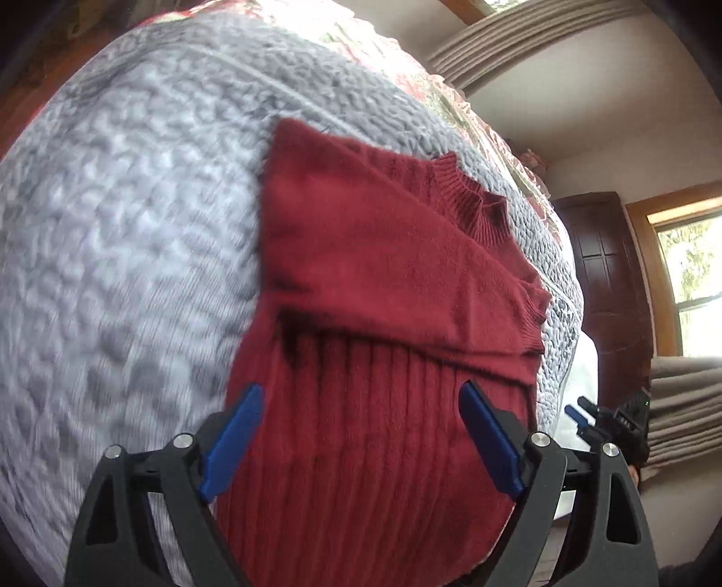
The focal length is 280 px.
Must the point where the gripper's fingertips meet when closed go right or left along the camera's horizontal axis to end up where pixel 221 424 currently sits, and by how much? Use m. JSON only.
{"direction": "left", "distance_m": 0.047}

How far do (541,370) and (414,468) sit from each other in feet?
1.14

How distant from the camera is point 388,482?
210mm

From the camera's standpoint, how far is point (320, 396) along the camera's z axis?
0.18 meters

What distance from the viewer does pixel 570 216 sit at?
4.335 ft

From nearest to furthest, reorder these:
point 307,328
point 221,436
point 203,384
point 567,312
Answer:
point 221,436 → point 203,384 → point 307,328 → point 567,312

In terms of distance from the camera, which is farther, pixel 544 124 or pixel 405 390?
pixel 544 124

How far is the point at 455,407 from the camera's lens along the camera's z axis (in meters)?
0.28

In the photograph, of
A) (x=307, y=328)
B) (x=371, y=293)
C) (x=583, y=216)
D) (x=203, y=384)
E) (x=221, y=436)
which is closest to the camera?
(x=221, y=436)

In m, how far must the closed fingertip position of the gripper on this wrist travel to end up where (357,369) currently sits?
0.08

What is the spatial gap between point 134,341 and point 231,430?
0.293 ft

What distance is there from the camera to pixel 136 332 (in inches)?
4.50

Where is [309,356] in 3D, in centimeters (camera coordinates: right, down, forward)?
(-3.6, 3.4, 18.9)

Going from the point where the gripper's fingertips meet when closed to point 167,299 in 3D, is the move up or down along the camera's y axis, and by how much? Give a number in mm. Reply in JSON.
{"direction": "up", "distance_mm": 39}

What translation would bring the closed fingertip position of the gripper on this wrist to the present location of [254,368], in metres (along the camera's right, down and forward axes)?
(-0.063, 0.001, 0.024)

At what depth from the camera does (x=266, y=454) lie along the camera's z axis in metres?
0.15

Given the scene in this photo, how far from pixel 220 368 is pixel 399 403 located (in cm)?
15.2

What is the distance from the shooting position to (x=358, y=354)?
213 millimetres

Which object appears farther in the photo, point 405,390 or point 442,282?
point 442,282

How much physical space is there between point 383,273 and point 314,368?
103 millimetres

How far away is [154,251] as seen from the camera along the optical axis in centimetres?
13.1

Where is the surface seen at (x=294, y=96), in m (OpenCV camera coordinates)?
(-0.067, -0.213, 0.213)

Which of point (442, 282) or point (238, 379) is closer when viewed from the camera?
point (238, 379)

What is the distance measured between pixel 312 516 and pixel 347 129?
13.94 inches

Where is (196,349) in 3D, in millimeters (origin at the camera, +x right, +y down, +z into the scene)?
(-94, 24, 138)

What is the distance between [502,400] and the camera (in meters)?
0.34

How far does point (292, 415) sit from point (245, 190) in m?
0.16
